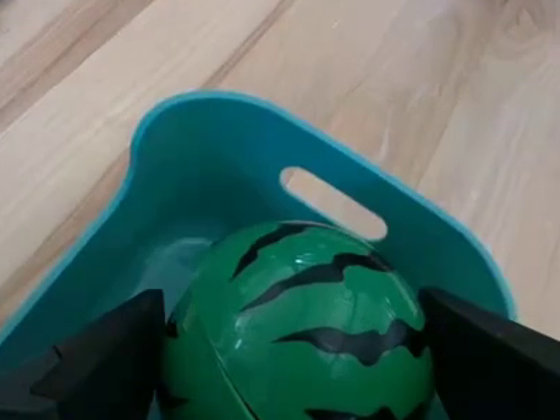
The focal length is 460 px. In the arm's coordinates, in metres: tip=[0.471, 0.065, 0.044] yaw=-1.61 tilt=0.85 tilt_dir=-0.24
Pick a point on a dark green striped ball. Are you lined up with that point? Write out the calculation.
Dark green striped ball: at (301, 340)
Going straight down, the gripper lands at: (290, 306)
Error right in the picture: about -0.007 m, ignoring height (the point only appears right of the landing spot because of the viewpoint)
Error up in the picture: about -0.014 m
Picture right, in the arm's axes = (cos(yaw), sin(yaw)) = (cos(-1.61), sin(-1.61)) = (-0.039, -0.999)
Picture up, in the arm's axes = (-sin(yaw), cos(yaw)) = (0.999, -0.039)
Move = error right * picture right + error up * picture up = -0.007 * (-0.039, -0.999) + (-0.014) * (0.999, -0.039) = (-0.014, 0.008) m
New position = tip + move = (0.471, 0.065) + (-0.014, 0.008) = (0.457, 0.073) m
Length of the move = sqrt((-0.014)^2 + 0.008^2) = 0.016 m
Lined up (within 0.02 m)? 0.016 < 0.02, so yes
